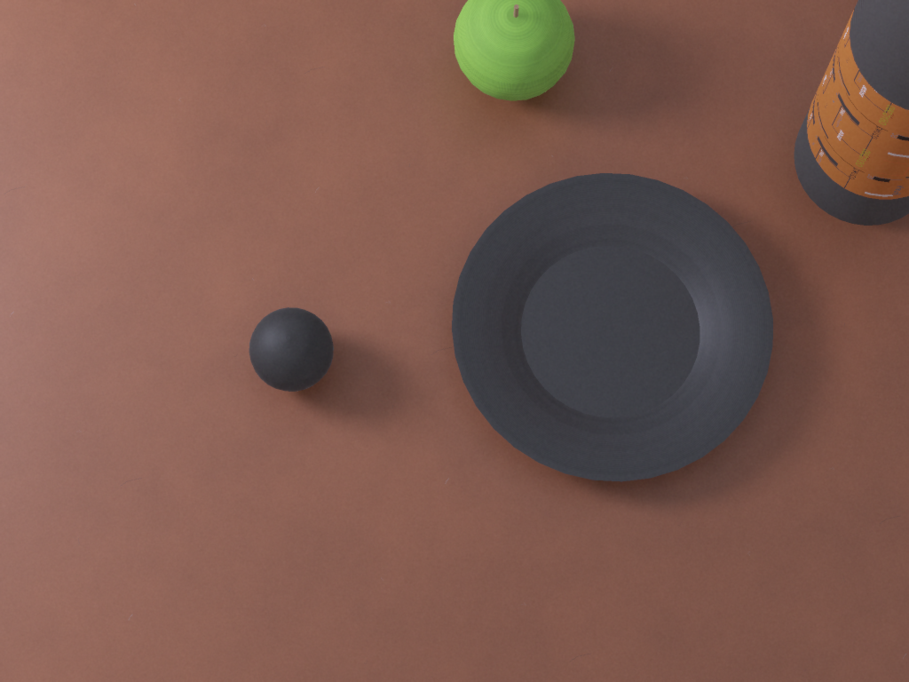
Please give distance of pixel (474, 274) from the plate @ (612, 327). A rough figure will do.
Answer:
Around 8 centimeters, point to point.
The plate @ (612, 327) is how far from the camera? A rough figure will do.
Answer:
Maybe 100 centimeters.
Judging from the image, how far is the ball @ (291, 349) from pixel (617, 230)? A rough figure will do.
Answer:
It's about 19 centimeters.
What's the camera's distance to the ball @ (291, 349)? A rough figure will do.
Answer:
It's roughly 96 centimeters from the lens.
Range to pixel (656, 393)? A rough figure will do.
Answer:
Around 99 centimeters.
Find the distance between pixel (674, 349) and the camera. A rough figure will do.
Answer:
Maybe 100 centimeters.
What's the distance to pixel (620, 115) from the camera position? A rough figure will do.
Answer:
Maybe 104 centimeters.
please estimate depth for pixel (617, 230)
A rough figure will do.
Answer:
101 centimeters, roughly.
